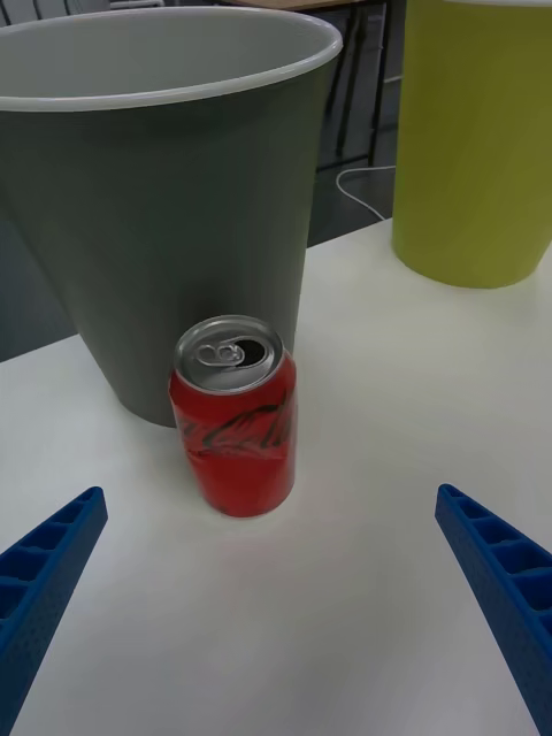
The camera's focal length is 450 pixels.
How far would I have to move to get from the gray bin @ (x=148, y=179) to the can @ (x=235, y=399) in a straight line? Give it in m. 0.101 metres.
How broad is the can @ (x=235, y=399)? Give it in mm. 62 millimetres.
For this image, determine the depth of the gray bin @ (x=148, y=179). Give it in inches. 7.4 inches.
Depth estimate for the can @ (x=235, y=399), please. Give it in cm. 20.6 centimetres.
